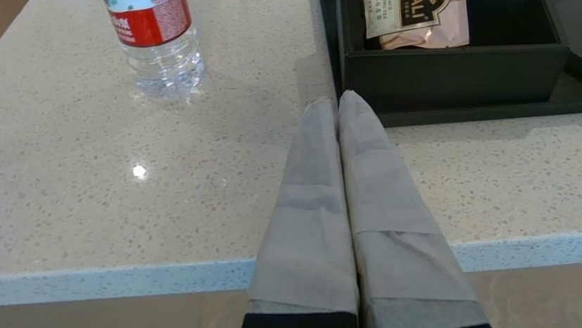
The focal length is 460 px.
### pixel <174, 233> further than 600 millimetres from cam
no

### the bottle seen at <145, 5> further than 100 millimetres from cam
yes

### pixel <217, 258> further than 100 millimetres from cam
yes

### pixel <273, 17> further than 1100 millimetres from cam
no

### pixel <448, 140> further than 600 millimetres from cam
no

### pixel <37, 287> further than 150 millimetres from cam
yes

